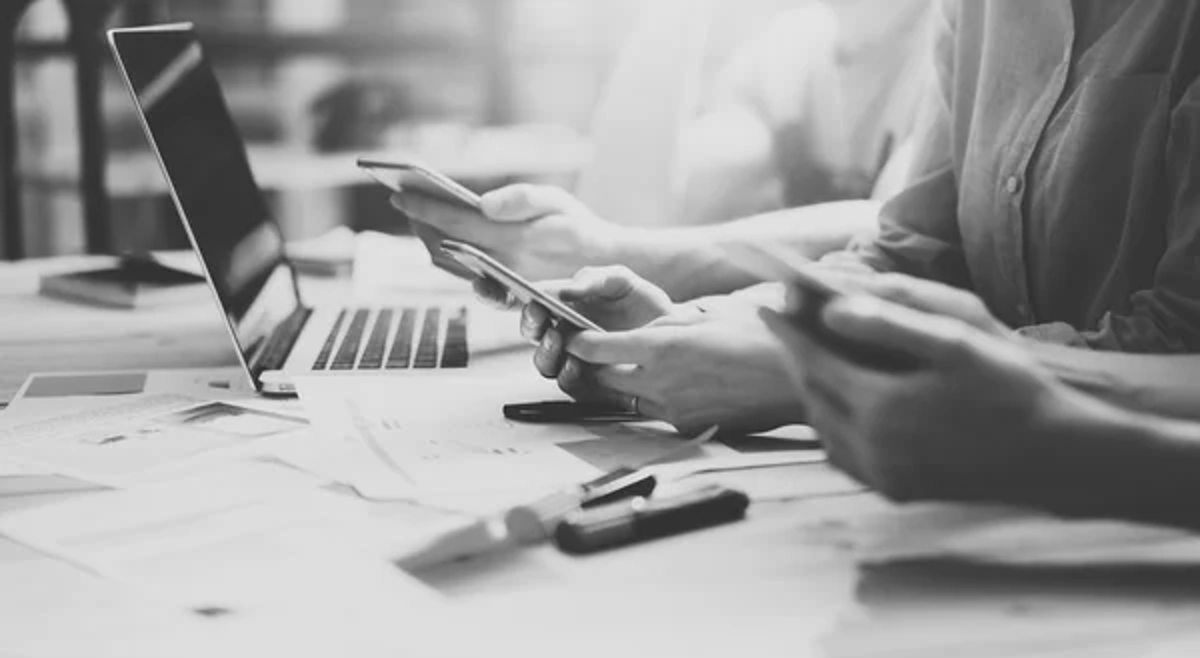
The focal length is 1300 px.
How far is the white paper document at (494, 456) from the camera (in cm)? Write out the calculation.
Edges: (323, 436), (705, 453)
True size across the line of sight: about 27.9 cm
Size in pixels = sqrt((705 - 323)^2 + (453 - 436)^2) = 382 px
Depth = focal length * true size / size in pixels = 1300 * 27.9 / 382 = 94.9 cm
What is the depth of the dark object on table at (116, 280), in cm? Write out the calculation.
Edges: (38, 290), (206, 280)
True size across the line of sight: about 19.8 cm
Size in pixels = sqrt((206 - 38)^2 + (290 - 280)^2) = 168 px
Depth = focal length * true size / size in pixels = 1300 * 19.8 / 168 = 153.2 cm
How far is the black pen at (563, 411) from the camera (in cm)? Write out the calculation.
Edges: (502, 411), (637, 412)
True size across the line of sight: about 10.5 cm
Size in pixels = sqrt((637 - 502)^2 + (412 - 411)^2) = 135 px
Depth = focal length * true size / size in pixels = 1300 * 10.5 / 135 = 101.1 cm
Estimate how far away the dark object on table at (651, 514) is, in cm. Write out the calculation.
Edges: (553, 540), (748, 496)
True size across the line of sight: about 11.6 cm
Size in pixels = sqrt((748 - 553)^2 + (540 - 496)^2) = 200 px
Depth = focal length * true size / size in pixels = 1300 * 11.6 / 200 = 75.4 cm
